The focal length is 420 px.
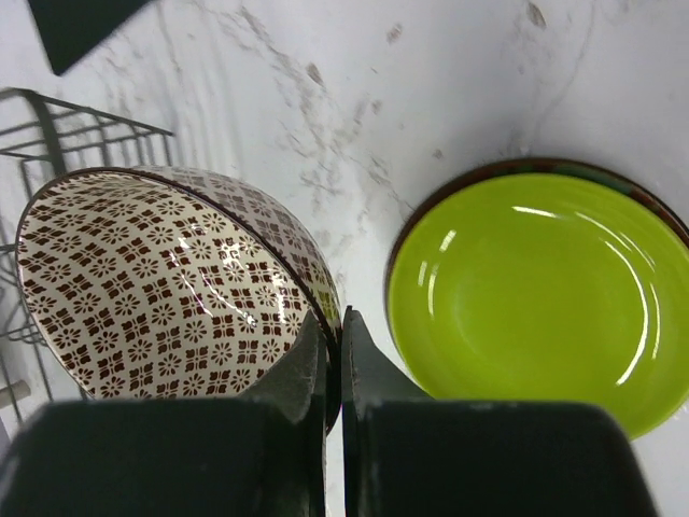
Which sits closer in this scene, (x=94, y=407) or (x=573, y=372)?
(x=94, y=407)

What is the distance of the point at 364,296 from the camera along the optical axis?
0.947ft

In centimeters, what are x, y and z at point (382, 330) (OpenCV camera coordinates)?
(2.7, 4.8, 28.9)

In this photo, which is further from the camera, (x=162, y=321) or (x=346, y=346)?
(x=162, y=321)

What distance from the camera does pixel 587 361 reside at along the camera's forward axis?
222 millimetres

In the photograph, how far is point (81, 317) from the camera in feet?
0.529

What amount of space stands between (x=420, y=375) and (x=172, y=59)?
290mm

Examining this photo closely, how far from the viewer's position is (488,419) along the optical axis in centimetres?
3.3

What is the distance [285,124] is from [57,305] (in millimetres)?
182

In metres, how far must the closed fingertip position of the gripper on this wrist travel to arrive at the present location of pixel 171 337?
0.075

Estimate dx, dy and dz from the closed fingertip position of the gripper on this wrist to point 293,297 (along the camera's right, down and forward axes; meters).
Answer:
(-0.017, -0.006, 0.017)

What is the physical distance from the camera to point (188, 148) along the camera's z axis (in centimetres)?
33.1

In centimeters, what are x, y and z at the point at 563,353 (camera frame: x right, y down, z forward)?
(12.0, 5.1, 22.7)

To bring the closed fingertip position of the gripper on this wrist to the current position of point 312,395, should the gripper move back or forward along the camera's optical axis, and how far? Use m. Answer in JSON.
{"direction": "back", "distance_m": 0.074}

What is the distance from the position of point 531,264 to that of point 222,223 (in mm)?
160

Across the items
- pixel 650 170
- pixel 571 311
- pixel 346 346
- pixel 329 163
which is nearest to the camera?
pixel 346 346

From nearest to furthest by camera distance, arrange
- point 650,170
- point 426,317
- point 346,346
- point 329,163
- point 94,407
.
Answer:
point 94,407
point 346,346
point 650,170
point 426,317
point 329,163

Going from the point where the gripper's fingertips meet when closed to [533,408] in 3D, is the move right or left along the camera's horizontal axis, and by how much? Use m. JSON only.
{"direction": "right", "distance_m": 0.017}

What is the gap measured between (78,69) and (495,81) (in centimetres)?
35.8

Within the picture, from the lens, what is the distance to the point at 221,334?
0.178 metres

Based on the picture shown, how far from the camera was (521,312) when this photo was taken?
233mm

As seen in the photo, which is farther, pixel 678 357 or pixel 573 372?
pixel 573 372

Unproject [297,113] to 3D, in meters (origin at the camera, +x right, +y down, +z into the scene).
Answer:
(-0.030, -0.097, 0.279)

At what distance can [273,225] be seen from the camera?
12.1 cm

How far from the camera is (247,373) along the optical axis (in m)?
0.174

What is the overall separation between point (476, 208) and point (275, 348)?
0.411 ft

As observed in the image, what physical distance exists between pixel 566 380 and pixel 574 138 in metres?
0.129
